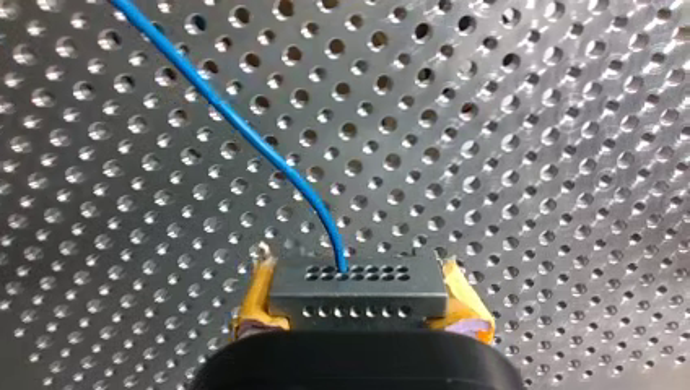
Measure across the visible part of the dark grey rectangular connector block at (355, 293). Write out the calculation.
Actual span ≈ 4.1 cm
Opposite edges: (270, 293), (446, 293)
Span in the image = 446 − 270 = 176 px
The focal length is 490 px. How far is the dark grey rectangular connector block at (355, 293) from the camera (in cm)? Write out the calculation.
Distance from the camera = focal length × actual span / span in the image = 490 × 4.1 / 176 = 11.4 cm
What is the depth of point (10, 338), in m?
0.295
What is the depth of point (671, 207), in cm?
27.1
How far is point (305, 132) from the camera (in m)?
0.248
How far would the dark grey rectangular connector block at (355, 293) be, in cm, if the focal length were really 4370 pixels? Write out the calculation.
Distance from the camera = focal length × actual span / span in the image = 4370 × 4.1 / 176 = 101.8 cm
